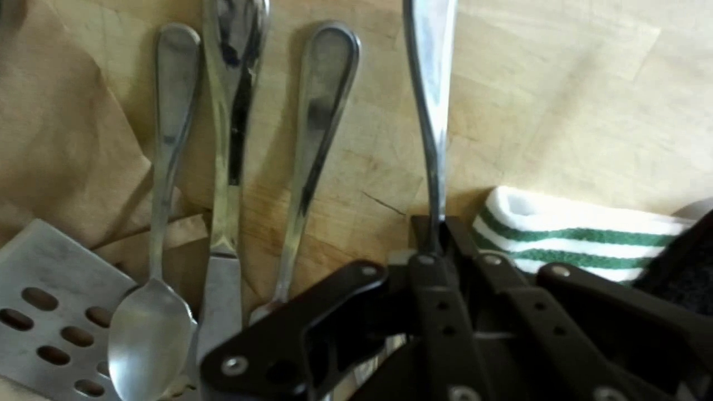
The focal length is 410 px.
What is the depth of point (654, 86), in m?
0.18
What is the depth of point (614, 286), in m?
0.11
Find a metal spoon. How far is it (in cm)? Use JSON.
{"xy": [152, 326], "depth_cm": 19.3}
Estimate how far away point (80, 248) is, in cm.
17.4
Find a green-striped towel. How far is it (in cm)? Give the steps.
Position in the image: (546, 229)
Edges: (474, 221), (657, 254)
Apparent span = √((657 - 474)² + (254 - 221)²) = 186 px
Physical span ≈ 8.7 cm
Depth = focal length · physical span / apparent span = 410 · 8.7 / 186 = 19.2 cm
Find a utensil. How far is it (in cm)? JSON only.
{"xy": [330, 57], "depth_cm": 16.8}
